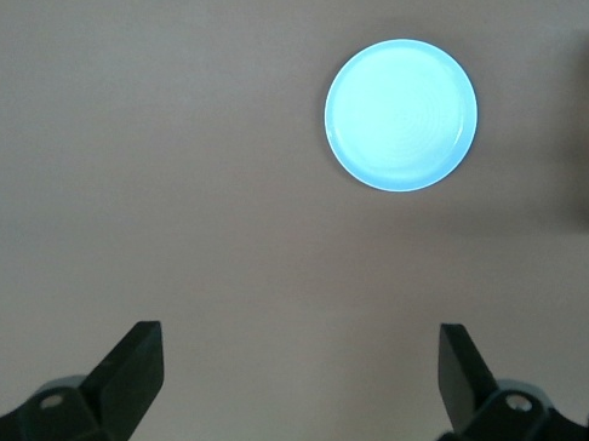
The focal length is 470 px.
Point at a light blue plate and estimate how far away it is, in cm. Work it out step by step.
Pixel: (400, 101)
Opposite edges: (325, 115), (476, 115)
Span in pixels = 476 - 325 = 151 px
Physical span ≈ 18.5 cm
Depth = focal length × physical span / span in pixels = 470 × 18.5 / 151 = 57.6 cm
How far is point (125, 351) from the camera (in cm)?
12.9
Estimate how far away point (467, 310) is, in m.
0.629
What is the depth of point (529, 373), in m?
0.640
